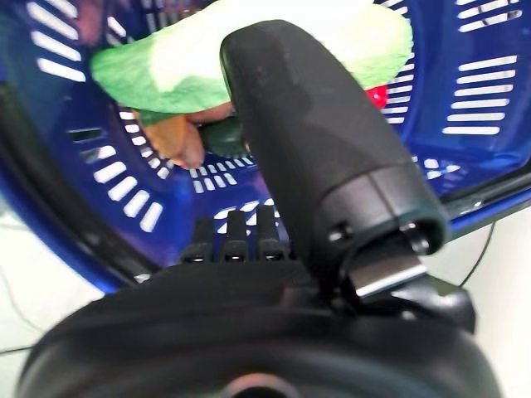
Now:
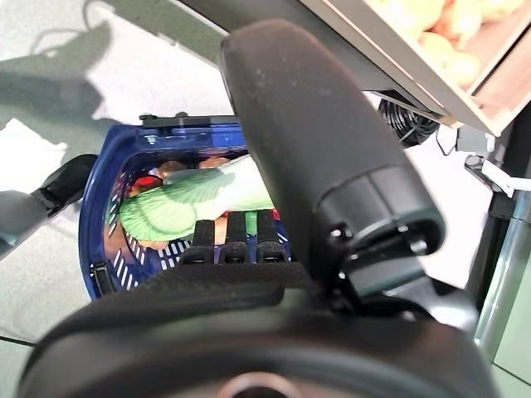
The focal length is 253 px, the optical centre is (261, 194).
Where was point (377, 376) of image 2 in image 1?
on the gripper
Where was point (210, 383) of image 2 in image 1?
on the gripper
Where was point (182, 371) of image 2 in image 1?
on the gripper
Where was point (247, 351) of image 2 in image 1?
on the gripper
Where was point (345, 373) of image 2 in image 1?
on the gripper
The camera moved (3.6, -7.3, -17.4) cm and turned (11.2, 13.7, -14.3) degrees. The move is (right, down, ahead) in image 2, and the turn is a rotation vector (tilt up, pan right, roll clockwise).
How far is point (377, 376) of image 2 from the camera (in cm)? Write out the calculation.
Match in image 1: it moves with the camera, so can't triangulate
Depth by eye ≈ 4.3 cm
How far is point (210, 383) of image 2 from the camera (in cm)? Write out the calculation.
Match in image 1: it moves with the camera, so can't triangulate
Depth by eye ≈ 4.4 cm
